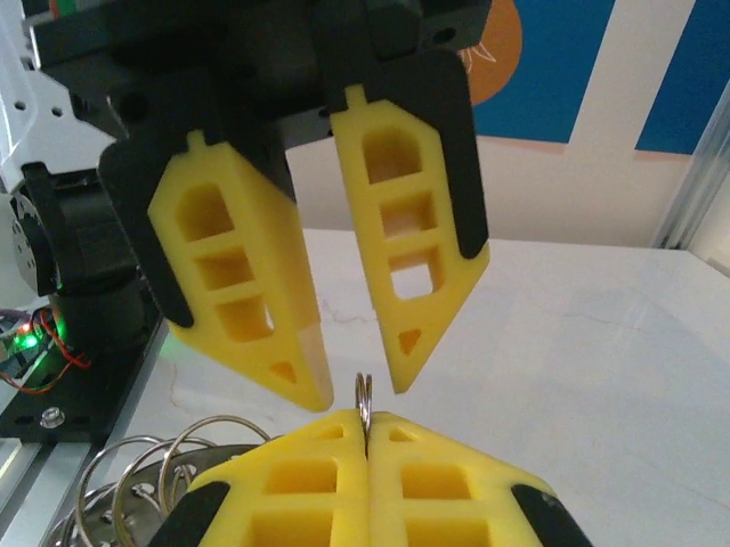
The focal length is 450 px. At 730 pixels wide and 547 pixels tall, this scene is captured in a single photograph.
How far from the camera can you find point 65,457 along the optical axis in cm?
28.2

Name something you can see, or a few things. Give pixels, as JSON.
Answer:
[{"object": "keyring", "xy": [365, 399]}]

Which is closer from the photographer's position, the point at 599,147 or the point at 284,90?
the point at 284,90

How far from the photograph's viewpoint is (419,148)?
86mm

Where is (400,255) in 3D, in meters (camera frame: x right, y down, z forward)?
(0.008, -0.004, 0.092)

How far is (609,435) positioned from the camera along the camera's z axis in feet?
1.139

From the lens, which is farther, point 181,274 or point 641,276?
point 641,276

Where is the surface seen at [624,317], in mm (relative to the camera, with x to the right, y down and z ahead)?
(293, 49, 498)

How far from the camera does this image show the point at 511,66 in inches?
23.08

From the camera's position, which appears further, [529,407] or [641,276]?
[641,276]

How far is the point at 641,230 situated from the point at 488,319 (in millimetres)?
449

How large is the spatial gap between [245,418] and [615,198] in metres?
0.659

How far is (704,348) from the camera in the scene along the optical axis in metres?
0.462

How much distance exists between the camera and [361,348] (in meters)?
0.405

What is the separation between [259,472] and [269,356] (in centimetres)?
3.3

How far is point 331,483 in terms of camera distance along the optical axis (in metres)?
0.072

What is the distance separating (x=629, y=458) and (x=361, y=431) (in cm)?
33.6

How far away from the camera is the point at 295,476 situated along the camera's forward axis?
73mm
